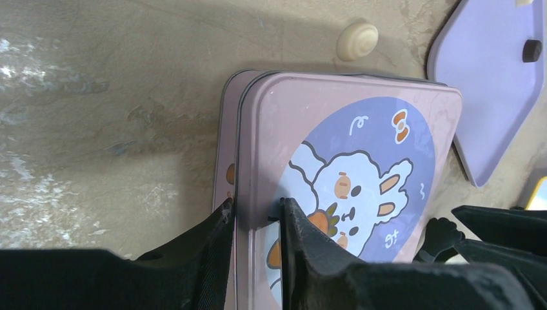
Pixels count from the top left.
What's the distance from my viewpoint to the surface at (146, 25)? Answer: 14.3 centimeters
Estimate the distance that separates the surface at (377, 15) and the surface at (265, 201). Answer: 18.8 centimeters
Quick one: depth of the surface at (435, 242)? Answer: 39.0 centimeters
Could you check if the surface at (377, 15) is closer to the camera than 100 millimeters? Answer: nope
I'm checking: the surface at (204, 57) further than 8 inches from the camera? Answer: nope
